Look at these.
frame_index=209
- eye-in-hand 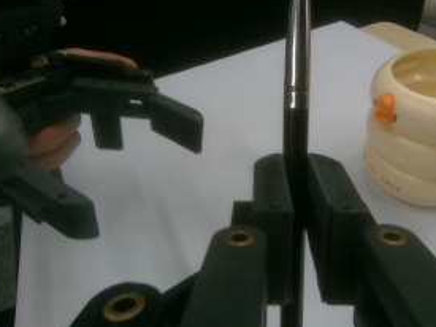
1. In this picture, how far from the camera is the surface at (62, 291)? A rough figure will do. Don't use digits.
Twenty-eight centimetres.
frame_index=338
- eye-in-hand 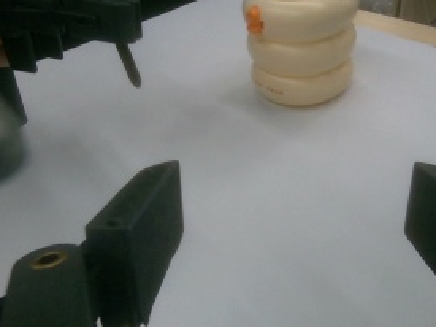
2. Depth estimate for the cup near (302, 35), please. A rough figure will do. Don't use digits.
Twenty-seven centimetres.
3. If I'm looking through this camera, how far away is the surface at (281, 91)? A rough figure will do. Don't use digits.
Thirty-two centimetres.
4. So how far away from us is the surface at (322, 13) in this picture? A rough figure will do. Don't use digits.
Twenty-six centimetres.
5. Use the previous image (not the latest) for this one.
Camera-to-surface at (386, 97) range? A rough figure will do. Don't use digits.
Twenty-three centimetres.
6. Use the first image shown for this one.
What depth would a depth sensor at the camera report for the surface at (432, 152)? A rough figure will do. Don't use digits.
Twenty-two centimetres.
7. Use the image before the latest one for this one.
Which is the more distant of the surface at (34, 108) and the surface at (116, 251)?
The surface at (116, 251).
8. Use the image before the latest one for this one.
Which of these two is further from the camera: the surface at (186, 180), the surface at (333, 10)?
The surface at (333, 10).
